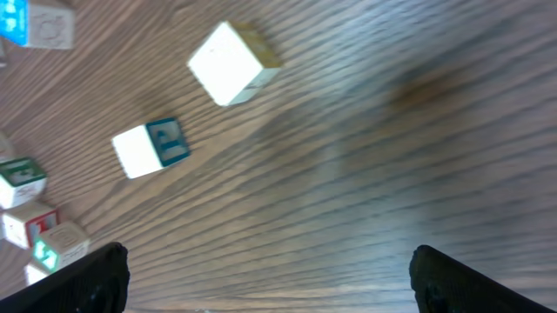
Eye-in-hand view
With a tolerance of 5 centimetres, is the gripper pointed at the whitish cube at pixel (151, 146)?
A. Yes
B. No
B

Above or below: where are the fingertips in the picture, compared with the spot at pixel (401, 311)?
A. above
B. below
A

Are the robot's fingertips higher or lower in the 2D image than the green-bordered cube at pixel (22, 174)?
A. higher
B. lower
B

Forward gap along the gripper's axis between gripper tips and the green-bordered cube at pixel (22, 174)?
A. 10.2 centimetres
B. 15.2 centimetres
B

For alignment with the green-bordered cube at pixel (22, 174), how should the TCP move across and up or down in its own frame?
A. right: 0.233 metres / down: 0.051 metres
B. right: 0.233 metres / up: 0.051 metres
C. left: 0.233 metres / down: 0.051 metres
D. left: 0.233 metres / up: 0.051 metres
C

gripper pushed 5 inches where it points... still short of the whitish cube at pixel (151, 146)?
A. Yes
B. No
B

